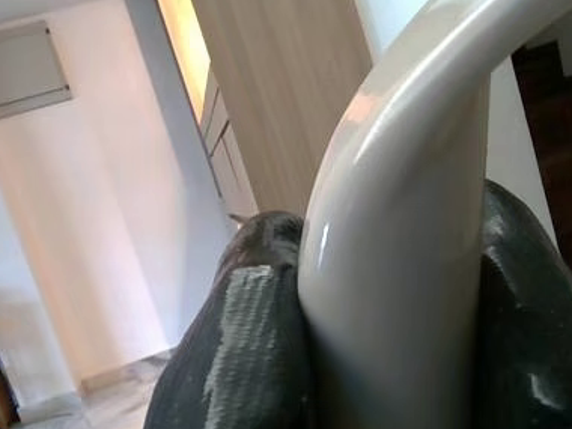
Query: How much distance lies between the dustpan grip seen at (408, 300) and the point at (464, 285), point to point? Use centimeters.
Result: 0.6 cm.
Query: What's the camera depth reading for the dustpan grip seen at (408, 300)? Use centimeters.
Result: 6.2 cm.
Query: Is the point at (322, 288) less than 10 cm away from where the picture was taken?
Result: Yes.
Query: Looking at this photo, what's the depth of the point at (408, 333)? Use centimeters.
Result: 6.3 cm.
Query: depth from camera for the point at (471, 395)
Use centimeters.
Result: 6.7 cm.
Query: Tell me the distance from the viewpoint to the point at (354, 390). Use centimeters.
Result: 6.7 cm.
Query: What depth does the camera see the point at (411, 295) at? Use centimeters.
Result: 6.2 cm.
